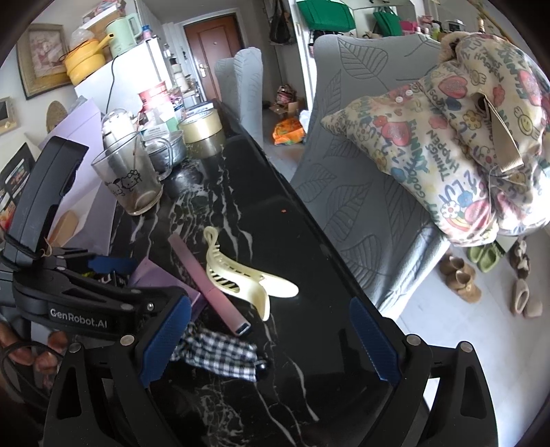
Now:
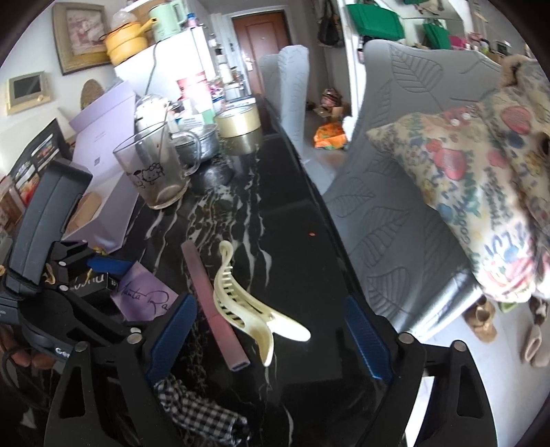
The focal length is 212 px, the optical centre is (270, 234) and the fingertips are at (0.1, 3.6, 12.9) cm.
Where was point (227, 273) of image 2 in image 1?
[216, 250]
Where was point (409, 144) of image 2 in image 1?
[359, 123]
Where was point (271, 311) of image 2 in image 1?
[260, 273]
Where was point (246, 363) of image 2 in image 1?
[247, 325]
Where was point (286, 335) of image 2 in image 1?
[277, 294]
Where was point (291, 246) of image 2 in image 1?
[267, 223]
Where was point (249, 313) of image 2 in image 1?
[243, 277]
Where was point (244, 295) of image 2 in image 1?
[235, 264]
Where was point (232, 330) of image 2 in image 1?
[229, 300]
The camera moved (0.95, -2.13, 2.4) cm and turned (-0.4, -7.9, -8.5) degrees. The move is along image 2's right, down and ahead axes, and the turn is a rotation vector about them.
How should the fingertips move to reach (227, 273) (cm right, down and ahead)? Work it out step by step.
Same point in image 1: (216, 250)
Lens distortion: small
Without the rotation = (216, 250) rotated by (0.4, 7.9, 8.5) degrees = (245, 242)
Disparity in y = 242 − 273 = -31 px
Pixels from centre = 242 − 234 = 8 px
Depth = (focal length × move down − pixels from centre × move ahead) / disparity = (212 × (-2.13) − 8 × 2.4) / (-31) = (-451.56 − 19.2) / (-31) = -470.76 / (-31) = 15.2 cm
Right of the camera = (x − centre x) × depth / focal length = (227 − 270) × 15.2 / 212 = -3.1 cm
Down from the camera = (y − centre y) × depth / focal length = (273 − 234) × 15.2 / 212 = 2.8 cm
Offset = (right, down, depth) − fingertips = (-3.1, 2.8, 15.2) − (0.1, 3.6, 12.9) = (-3.2, -0.8, 2.3) cm
If I closed now, would that point be between the fingertips? no
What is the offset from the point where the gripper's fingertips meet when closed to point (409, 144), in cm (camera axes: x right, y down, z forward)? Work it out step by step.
Same point in image 1: (359, 123)
Lens distortion: too large to triangulate
Estimated depth ≈ 16.8 cm
Right of the camera ≈ 14.2 cm
Down from the camera ≈ -9.3 cm
Offset = (right, down, depth) − fingertips = (14.2, -9.3, 16.8) − (0.1, 3.6, 12.9) = (14.1, -12.9, 3.9) cm
If I closed now, would that point be between the fingertips? no
